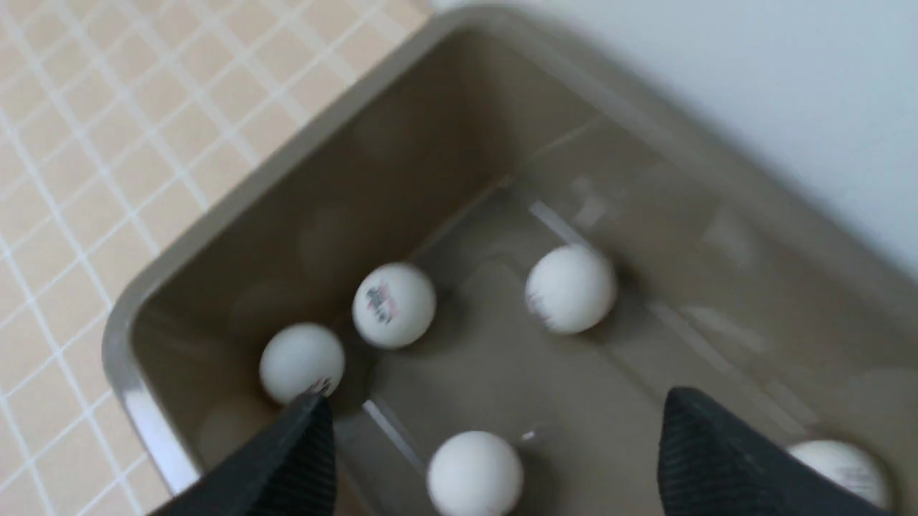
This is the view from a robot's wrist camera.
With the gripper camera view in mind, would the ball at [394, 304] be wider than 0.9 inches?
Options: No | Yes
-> Yes
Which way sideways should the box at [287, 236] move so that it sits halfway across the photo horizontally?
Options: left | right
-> right
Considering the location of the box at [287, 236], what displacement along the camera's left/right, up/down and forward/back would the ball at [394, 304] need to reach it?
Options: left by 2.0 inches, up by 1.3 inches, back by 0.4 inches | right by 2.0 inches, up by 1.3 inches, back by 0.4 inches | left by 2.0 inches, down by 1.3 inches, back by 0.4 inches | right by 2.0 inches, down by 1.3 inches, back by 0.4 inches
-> left by 2.0 inches, up by 1.3 inches, back by 0.4 inches
